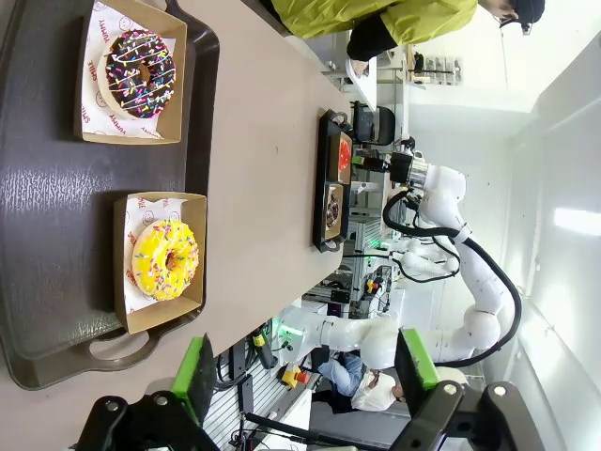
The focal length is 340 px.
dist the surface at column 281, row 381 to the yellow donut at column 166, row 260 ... 3 ft
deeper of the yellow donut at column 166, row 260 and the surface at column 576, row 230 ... the surface at column 576, row 230
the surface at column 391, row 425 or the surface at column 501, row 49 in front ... the surface at column 391, row 425
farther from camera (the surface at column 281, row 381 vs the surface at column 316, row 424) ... the surface at column 316, row 424
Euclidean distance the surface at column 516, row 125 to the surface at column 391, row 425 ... 13 ft
